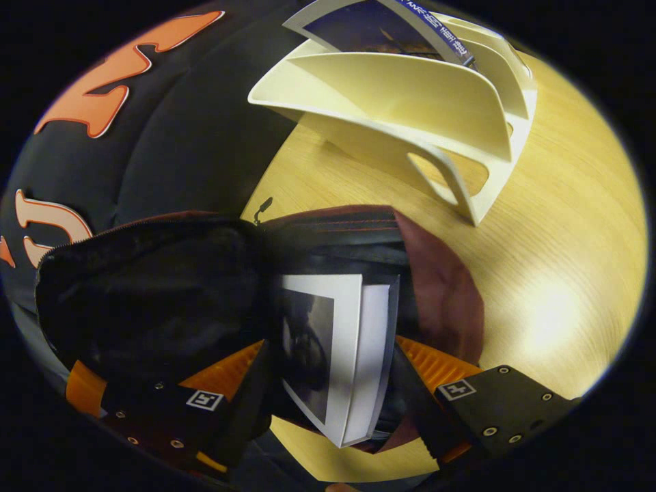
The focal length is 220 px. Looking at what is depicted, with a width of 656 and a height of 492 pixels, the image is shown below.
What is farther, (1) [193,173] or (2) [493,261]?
(1) [193,173]

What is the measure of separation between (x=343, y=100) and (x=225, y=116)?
25.2cm

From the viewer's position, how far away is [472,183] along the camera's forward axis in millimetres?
197

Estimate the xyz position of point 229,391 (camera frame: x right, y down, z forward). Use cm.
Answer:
(-4.5, 7.6, 7.2)

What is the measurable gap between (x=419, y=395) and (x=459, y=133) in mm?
295

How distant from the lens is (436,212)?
0.741ft

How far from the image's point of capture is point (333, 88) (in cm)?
22.2

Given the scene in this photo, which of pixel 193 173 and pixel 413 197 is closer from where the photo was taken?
pixel 413 197

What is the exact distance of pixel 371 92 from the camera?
0.786 ft

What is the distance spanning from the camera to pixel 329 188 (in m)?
0.348

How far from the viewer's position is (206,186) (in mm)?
418

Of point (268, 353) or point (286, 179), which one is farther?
point (286, 179)

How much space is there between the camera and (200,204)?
17.08 inches

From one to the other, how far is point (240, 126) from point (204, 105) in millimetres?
104

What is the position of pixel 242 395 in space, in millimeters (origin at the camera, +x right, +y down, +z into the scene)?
(-38, 79, 73)

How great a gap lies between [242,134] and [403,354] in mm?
504

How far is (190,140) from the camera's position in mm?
319
